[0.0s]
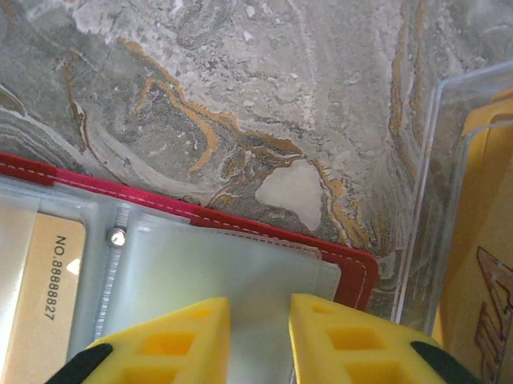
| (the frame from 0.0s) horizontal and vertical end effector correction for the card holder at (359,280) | 3 centimetres right, then 1 centimetre up |
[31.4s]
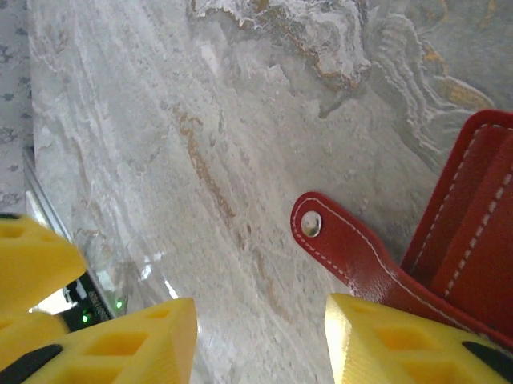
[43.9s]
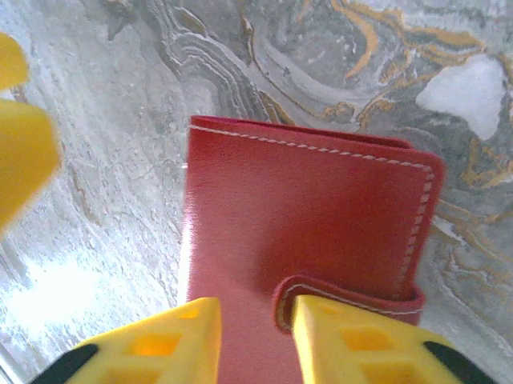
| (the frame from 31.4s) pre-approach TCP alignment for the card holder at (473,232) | 5 centimetres right, then 3 centimetres up |
